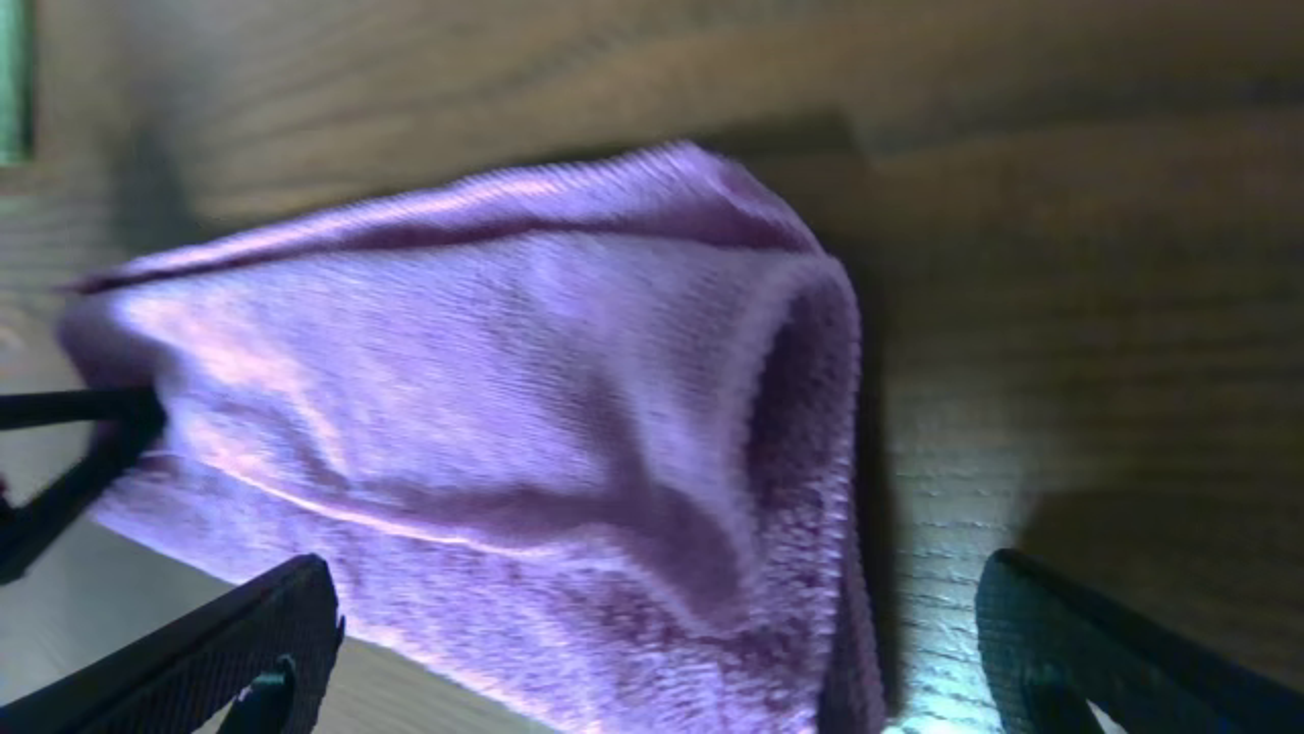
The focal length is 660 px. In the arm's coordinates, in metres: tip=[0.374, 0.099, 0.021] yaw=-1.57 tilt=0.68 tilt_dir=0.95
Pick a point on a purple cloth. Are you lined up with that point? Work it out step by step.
Purple cloth: at (504, 376)
Going straight down, the gripper lands at: (732, 552)
Error right in the picture ≈ -0.054 m
Error up in the picture ≈ 0.030 m
Picture right, in the arm's axes = (cos(yaw), sin(yaw)) = (cos(-1.57), sin(-1.57)) = (0.001, -1.000)
Picture up, in the arm's axes = (-sin(yaw), cos(yaw)) = (1.000, 0.001)
Move = error right × picture right + error up × picture up = -0.054 × (0.001, -1.000) + 0.030 × (1.000, 0.001) = (0.030, 0.054) m
Target = tip + move = (0.374, 0.099) + (0.030, 0.054) = (0.404, 0.153) m
Length of the move = √(0.030² + 0.054²) = 0.062 m
Lined up (within 0.02 m)? 0.062 ≥ 0.02, so no
